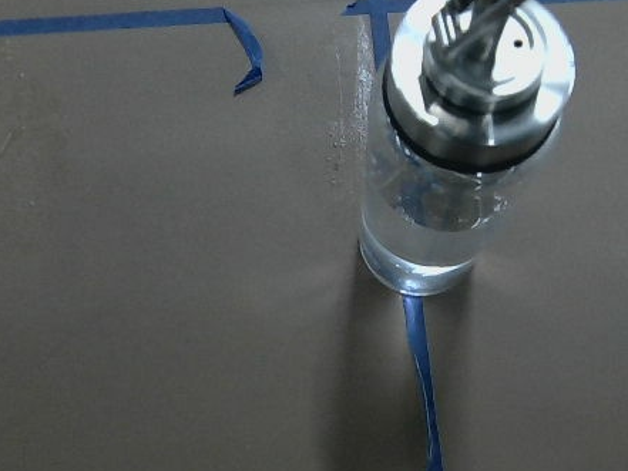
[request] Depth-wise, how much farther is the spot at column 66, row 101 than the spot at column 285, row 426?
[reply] 5.1 cm
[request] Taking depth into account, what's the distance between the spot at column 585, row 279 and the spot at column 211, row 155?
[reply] 20.6 cm
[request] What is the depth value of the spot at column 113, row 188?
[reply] 34.9 cm
